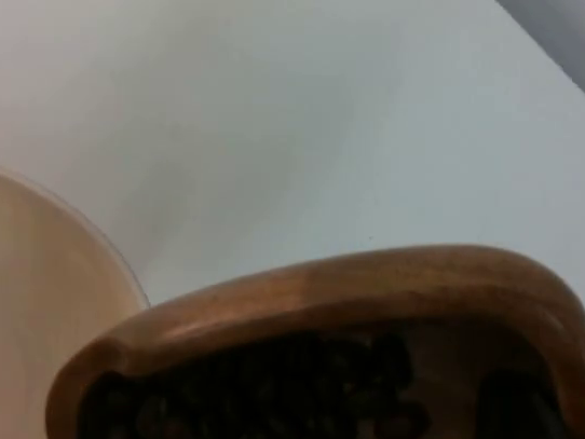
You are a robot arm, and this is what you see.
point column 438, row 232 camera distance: 43.4cm
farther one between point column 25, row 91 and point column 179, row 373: point column 25, row 91
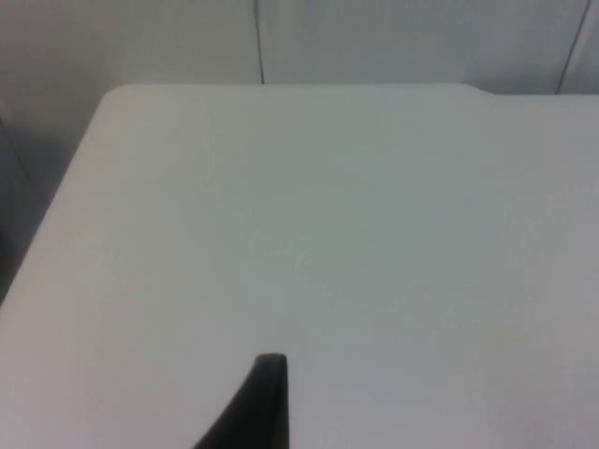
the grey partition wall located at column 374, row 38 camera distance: 72.8cm
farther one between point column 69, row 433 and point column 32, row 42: point column 32, row 42
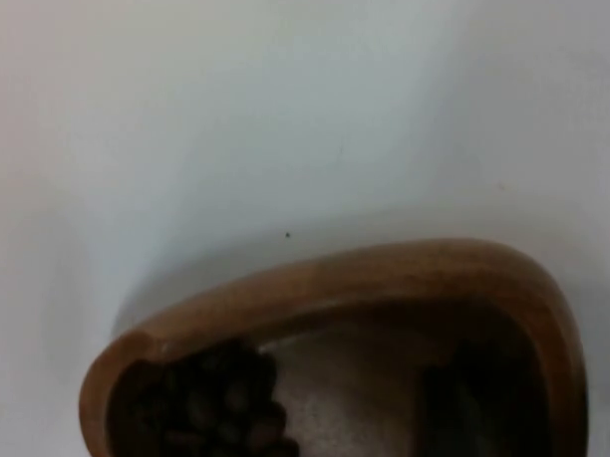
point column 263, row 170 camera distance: 13.2cm
